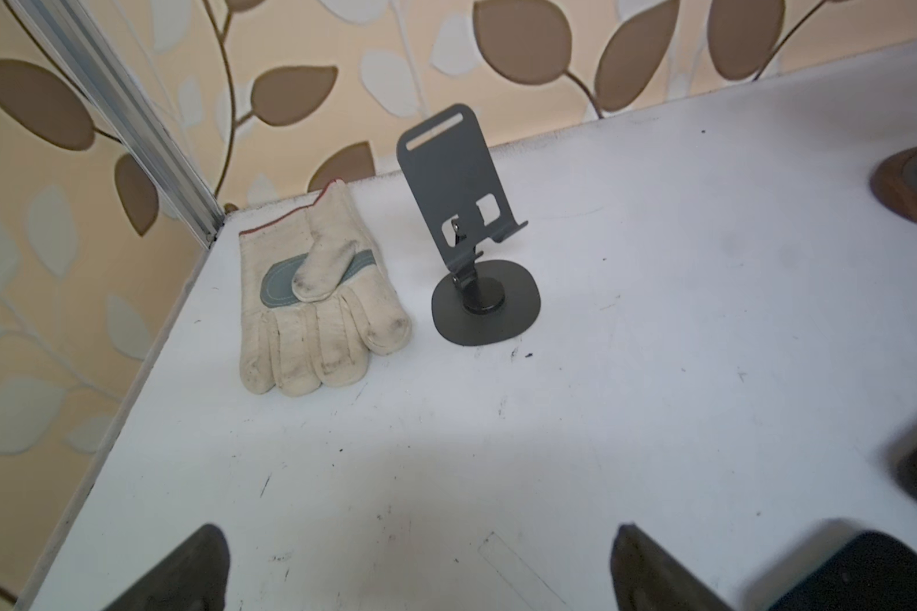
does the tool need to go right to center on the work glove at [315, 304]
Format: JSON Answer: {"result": false}
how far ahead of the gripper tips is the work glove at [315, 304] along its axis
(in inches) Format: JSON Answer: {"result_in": 9.3}
